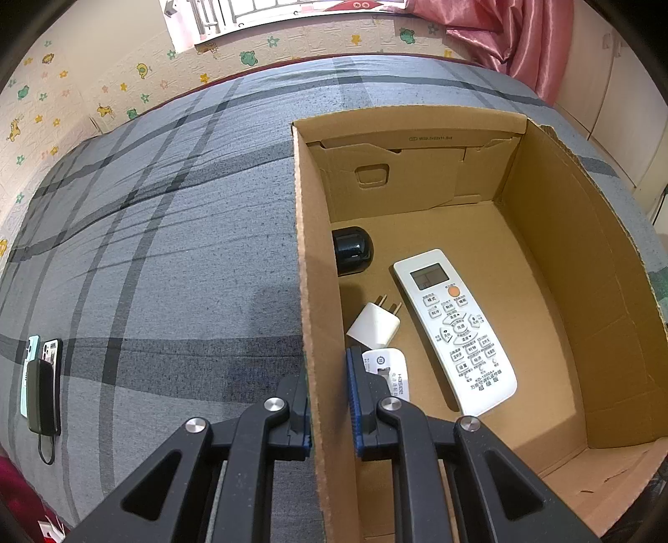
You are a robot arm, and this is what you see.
Operator: Along the viewing direction, how far away is the spot at <174, 133>? Reply in plain English.
Robot: Around 441 mm.
Operator: Along the viewing direction, how far away is the spot at <503, 386>? Reply in plain English.
Robot: Around 136 mm.
Operator: Along the viewing direction, how far away is the spot at <499, 154>? Reply in plain English.
Robot: Around 184 mm.
Operator: Along the viewing direction, how far away is the spot at <418, 201>? Reply in plain English.
Robot: Around 235 mm.
